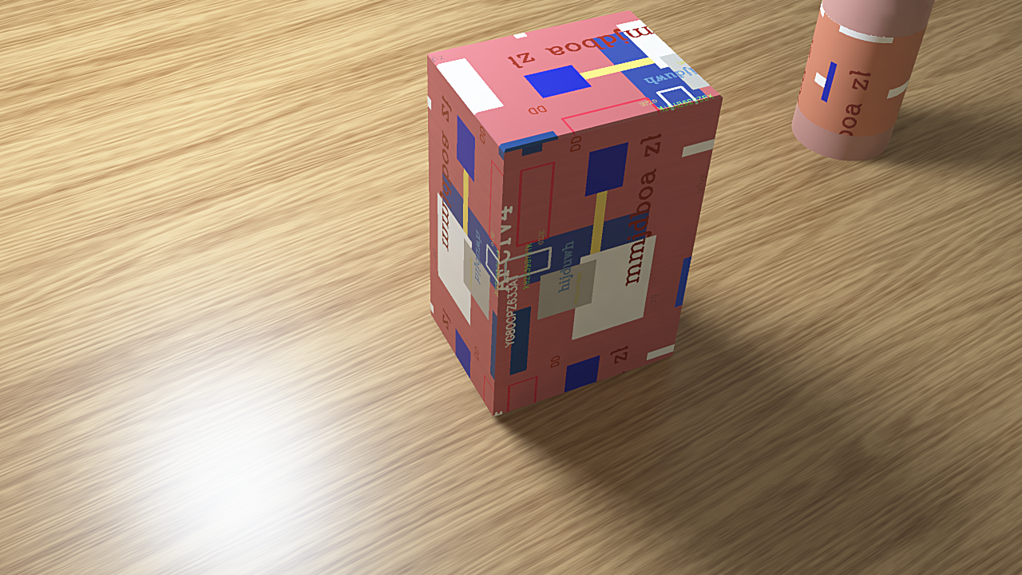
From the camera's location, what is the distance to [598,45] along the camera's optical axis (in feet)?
1.30

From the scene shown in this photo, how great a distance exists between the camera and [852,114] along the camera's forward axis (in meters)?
0.55

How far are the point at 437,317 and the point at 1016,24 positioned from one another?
1.400ft

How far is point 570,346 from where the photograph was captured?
427 mm

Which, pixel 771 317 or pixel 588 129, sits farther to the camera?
pixel 771 317

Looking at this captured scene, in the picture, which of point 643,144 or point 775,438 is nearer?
point 643,144

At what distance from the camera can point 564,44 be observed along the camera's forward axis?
396 mm

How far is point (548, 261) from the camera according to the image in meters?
0.39

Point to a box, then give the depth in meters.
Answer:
(564, 203), 0.375 meters

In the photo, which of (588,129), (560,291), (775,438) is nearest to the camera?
(588,129)

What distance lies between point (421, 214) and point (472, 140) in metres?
0.15

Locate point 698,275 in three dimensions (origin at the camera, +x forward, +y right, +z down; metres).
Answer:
(0.499, 0.083, -0.005)

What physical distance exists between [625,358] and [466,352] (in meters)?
0.06

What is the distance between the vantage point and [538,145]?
13.92 inches

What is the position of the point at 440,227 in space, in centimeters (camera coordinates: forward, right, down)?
(42.9, -2.7, -2.3)

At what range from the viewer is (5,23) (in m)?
0.63

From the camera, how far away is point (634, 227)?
399mm

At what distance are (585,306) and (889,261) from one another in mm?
173
